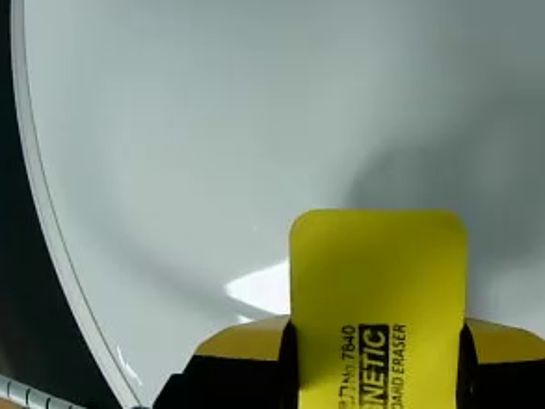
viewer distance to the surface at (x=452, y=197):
14.6 cm
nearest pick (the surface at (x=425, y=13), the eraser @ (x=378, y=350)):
the eraser @ (x=378, y=350)
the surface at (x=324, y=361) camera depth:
9.5 cm
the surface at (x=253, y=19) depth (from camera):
16.6 cm
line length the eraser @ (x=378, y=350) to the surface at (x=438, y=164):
8.7 cm
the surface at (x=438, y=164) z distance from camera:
14.7 cm
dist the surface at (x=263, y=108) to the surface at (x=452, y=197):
8.9 cm
